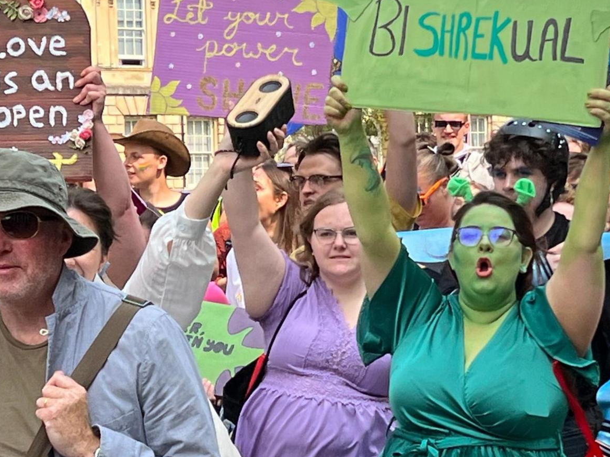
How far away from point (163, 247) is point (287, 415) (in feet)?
2.81

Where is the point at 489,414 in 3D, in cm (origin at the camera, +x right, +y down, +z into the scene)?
(50, 50, 420)

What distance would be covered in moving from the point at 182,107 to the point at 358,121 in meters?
1.87

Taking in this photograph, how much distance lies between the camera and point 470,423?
424 centimetres

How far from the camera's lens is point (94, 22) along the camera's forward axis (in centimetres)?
4521

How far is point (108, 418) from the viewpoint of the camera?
345 cm

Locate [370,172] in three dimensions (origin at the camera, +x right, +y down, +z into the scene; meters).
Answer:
(0.18, -0.16, 4.29)

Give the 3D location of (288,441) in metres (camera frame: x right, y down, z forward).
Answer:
(-0.05, 0.67, 4.81)

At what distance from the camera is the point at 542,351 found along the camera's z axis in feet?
14.1

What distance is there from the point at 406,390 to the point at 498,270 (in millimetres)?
429

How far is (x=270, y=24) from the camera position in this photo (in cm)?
610

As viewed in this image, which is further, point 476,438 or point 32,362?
point 476,438

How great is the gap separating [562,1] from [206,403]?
1.57 m

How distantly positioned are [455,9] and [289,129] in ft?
7.91

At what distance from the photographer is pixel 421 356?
433cm

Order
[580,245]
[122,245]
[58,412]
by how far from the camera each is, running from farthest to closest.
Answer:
[122,245], [580,245], [58,412]

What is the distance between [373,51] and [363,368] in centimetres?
106

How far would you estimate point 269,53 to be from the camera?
20.0ft

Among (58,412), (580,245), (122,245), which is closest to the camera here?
(58,412)

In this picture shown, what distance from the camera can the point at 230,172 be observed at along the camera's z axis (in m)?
4.44

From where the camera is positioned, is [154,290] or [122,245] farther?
[122,245]

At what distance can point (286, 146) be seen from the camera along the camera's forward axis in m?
12.4
